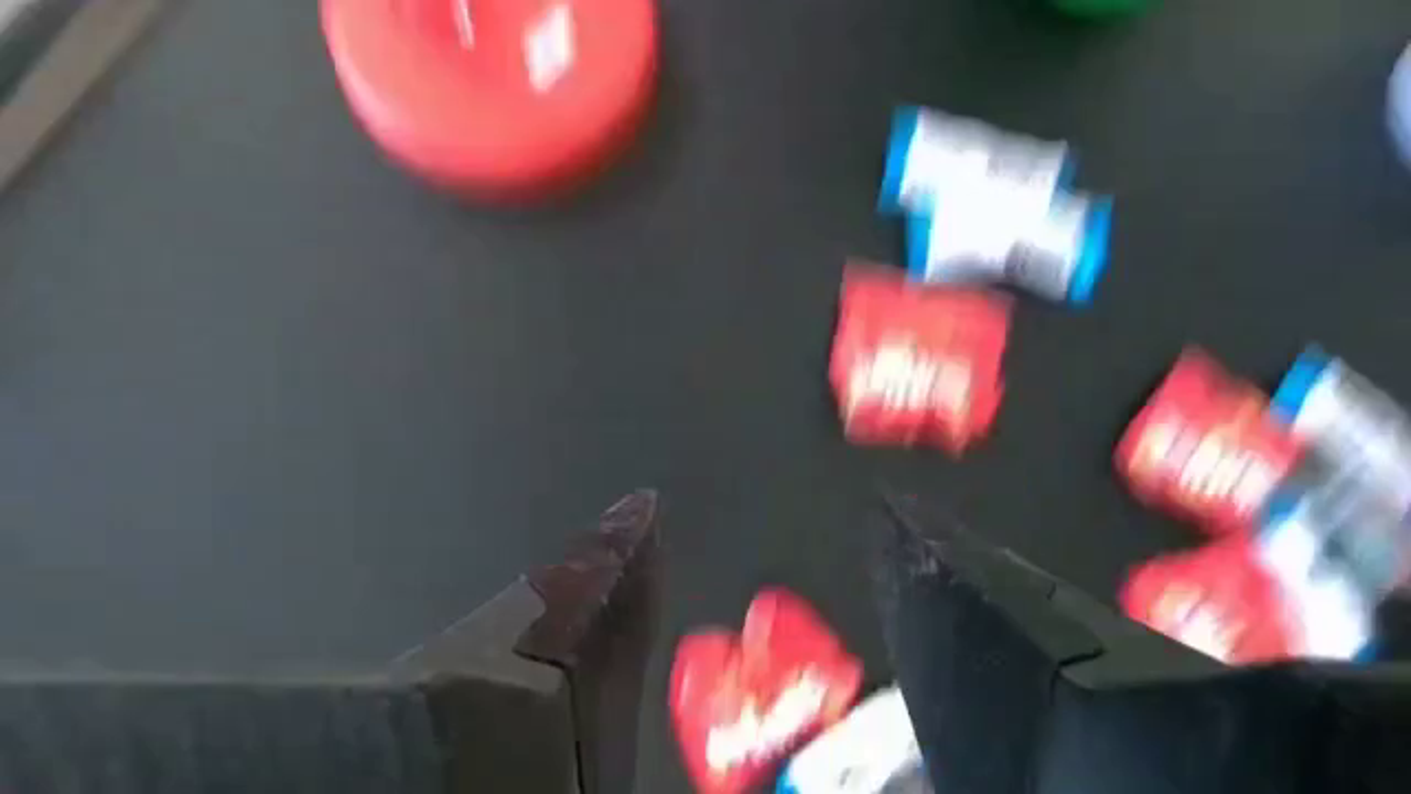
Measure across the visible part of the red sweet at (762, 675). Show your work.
Real size ≈ 8.3 cm
Endpoints: (679, 746), (826, 623)
Size in the image = √((826 − 679)² + (746 − 623)²) = 192 px
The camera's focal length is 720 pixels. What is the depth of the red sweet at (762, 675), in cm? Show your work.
Depth = focal length × real size ÷ size in the image = 720 × 8.3 ÷ 192 = 31.1 cm
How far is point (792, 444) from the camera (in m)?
0.335
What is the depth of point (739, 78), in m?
0.351
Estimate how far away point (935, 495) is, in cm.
33.9
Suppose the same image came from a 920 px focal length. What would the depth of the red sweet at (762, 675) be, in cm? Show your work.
Depth = focal length × real size ÷ size in the image = 920 × 8.3 ÷ 192 = 39.8 cm
